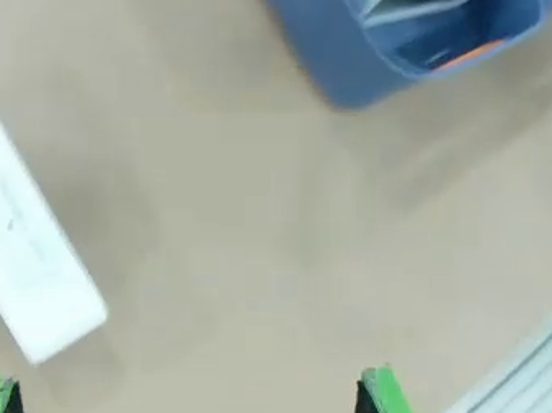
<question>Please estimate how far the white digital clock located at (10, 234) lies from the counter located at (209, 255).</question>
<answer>Best guess: 14.3 cm.</answer>
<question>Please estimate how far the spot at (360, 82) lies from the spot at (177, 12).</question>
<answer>Best guess: 13.9 cm.</answer>
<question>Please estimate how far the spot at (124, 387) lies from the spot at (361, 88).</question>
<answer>Best guess: 24.8 cm.</answer>
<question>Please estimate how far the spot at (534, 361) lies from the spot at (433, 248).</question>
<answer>Best guess: 33.7 cm.</answer>
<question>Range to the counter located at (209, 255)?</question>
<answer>38.4 cm or so.</answer>
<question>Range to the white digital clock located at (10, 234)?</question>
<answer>Around 27.2 cm.</answer>
